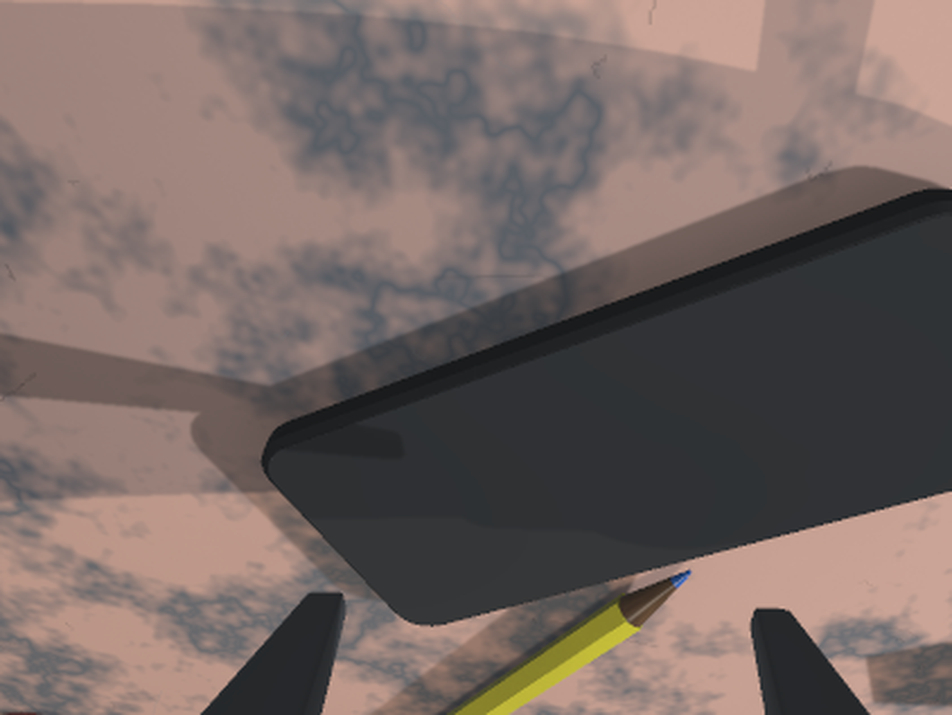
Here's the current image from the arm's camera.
The side offset from the fingertips to the pencil works out to 7 mm to the left.
The side offset from the fingertips to the phone works out to 24 mm to the right.
The side offset from the fingertips to the spot at <429, 357> works out to 25 mm to the left.
The side offset from the fingertips to the spot at <136, 339> works out to 84 mm to the left.
The side offset from the fingertips to the spot at <876, 468> works out to 69 mm to the right.
The approach-axis offset between the TCP and the phone is 33 mm.
Depth-wise, along the approach, the pencil lies in front of the fingers by 30 mm.
To be level with the spot at <136, 339>, the gripper must still advance 39 mm.
